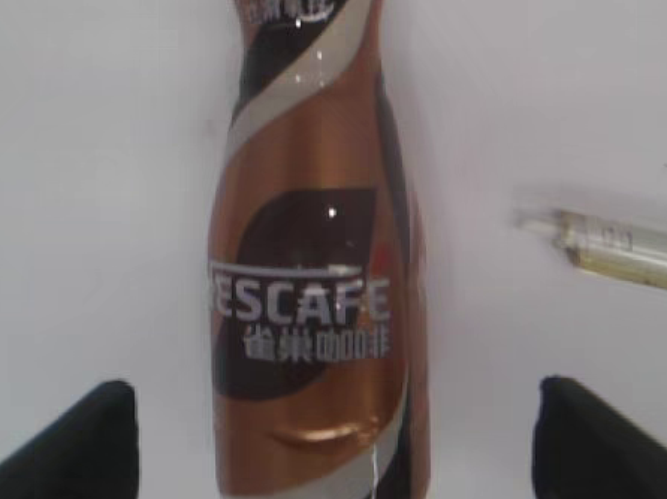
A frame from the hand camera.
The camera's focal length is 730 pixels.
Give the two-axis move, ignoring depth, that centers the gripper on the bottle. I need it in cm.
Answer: left: 0.4 centimeters, up: 1.0 centimeters
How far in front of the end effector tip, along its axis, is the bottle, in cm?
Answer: approximately 5.9 centimeters
